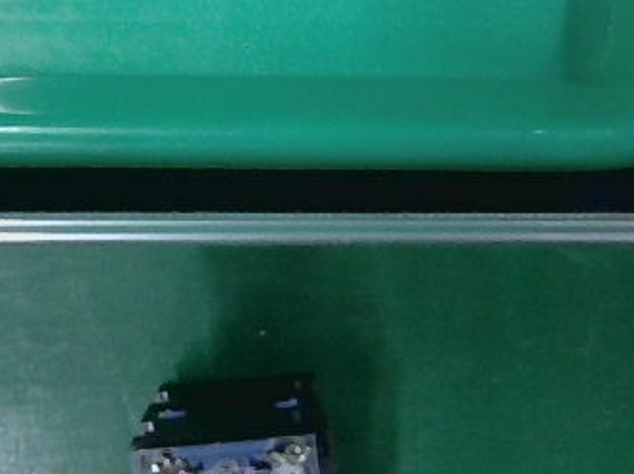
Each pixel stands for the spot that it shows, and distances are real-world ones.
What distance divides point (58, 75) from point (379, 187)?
0.09 m

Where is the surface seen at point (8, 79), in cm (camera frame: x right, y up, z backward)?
(-7.9, 4.0, -22.8)

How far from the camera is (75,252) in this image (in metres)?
0.17

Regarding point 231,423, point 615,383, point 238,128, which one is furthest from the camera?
point 238,128

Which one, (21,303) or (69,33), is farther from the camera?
(69,33)

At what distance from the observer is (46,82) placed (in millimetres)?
227

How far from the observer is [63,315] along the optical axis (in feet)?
0.58

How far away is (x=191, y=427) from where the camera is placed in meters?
0.16

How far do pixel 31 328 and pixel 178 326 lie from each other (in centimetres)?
2.9

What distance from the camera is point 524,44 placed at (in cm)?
23.0

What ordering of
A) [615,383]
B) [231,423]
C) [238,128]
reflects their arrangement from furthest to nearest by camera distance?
[238,128] → [615,383] → [231,423]

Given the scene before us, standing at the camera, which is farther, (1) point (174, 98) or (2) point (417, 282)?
(1) point (174, 98)

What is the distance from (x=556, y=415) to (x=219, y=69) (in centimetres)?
11.9

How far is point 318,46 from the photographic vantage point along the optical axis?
229 mm

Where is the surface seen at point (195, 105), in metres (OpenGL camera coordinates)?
(-0.030, 0.032, -0.219)

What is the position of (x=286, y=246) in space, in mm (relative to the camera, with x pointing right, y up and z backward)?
(-6, -2, -174)

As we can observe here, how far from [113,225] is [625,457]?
0.12m

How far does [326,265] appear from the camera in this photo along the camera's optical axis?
0.574 ft

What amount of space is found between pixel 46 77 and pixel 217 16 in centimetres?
4.7

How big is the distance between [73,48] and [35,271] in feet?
0.25

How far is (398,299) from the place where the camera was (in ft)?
0.58

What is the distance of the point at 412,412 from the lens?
18.2 cm

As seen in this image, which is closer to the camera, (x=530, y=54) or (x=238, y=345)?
(x=238, y=345)
